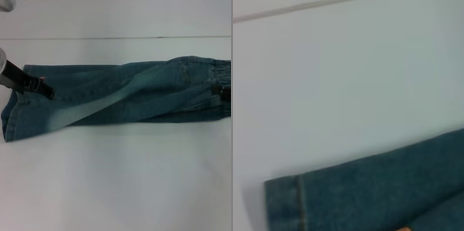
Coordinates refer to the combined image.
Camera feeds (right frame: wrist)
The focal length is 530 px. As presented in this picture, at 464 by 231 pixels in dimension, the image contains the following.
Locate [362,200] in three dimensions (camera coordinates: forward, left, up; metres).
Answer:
(0.267, -0.007, -0.043)

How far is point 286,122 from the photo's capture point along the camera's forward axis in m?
0.292

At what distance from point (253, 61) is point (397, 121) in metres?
0.088

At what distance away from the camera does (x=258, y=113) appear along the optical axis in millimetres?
293

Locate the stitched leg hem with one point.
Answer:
[286,220]

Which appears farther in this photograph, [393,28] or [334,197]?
[393,28]

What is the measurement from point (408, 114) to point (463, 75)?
44mm

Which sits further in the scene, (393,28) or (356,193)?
(393,28)

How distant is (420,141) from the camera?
28.9 cm

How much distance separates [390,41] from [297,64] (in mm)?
57

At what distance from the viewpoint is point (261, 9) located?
1.077 ft

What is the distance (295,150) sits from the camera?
0.283 meters

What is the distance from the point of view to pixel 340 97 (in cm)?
30.1

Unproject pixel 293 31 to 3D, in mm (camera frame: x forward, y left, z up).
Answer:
(322, 32, 49)

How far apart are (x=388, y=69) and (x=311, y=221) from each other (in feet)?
0.332

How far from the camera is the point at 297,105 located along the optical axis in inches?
11.68

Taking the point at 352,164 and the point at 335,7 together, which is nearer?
the point at 352,164

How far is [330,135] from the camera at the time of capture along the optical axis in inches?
11.36
